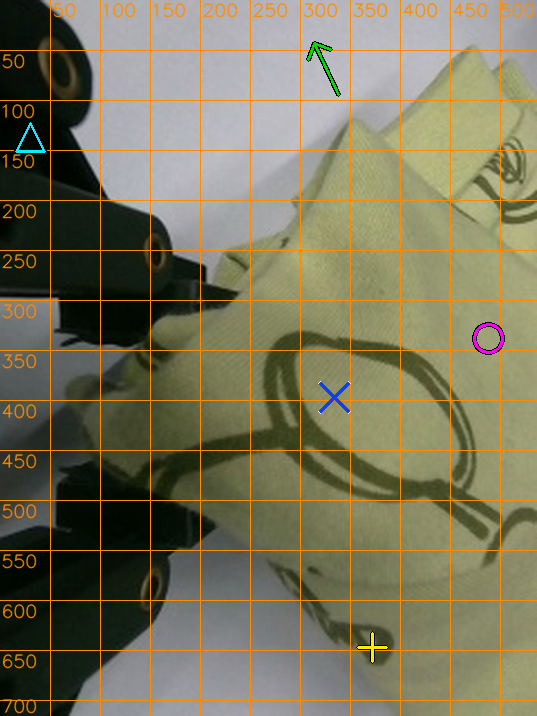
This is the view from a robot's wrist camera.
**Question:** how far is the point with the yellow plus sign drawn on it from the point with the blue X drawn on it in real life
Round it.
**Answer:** 5 cm

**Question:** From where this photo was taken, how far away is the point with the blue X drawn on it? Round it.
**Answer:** 5 cm

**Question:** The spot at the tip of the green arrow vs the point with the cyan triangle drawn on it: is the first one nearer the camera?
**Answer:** Nope

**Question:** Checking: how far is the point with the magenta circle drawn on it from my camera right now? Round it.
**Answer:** 7 cm

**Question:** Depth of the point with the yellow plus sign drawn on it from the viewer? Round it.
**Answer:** 8 cm

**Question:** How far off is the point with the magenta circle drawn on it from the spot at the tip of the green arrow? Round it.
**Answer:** 11 cm

